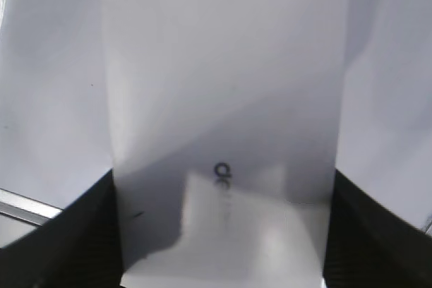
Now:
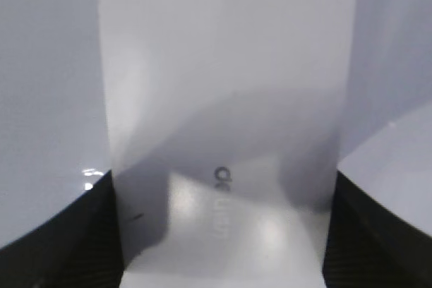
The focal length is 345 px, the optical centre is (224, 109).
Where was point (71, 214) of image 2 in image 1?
on the gripper
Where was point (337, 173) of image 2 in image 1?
on the gripper
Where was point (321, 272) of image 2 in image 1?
moved
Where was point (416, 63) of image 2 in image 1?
out of view
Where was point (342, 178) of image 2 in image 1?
on the gripper
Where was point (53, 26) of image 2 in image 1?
out of view
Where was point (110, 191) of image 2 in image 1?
on the gripper
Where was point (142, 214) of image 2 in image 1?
moved
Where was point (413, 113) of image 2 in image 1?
out of view
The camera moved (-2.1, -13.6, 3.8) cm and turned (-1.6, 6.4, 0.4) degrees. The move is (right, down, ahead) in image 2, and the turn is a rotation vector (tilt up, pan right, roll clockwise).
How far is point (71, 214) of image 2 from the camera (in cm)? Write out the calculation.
Same point in image 1: it moves with the camera, so can't triangulate
Depth ≈ 8.4 cm
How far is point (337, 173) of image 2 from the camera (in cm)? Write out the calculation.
Same point in image 1: it moves with the camera, so can't triangulate
Depth ≈ 10.5 cm
